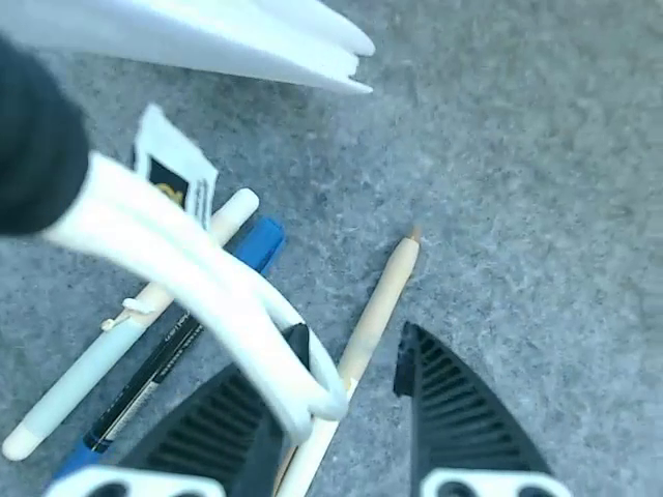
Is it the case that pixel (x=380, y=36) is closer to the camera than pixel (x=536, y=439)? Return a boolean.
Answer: False
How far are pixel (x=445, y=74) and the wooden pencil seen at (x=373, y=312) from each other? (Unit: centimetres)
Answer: Approximately 12.0cm
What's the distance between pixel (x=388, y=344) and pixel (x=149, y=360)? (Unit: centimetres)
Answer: Approximately 9.9cm
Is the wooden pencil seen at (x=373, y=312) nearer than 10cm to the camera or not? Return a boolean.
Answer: False
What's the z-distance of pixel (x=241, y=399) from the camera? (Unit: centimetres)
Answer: Approximately 9.8cm
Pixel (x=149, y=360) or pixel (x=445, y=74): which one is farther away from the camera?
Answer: Pixel (x=445, y=74)
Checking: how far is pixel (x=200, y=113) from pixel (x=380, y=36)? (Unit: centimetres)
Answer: Approximately 9.4cm
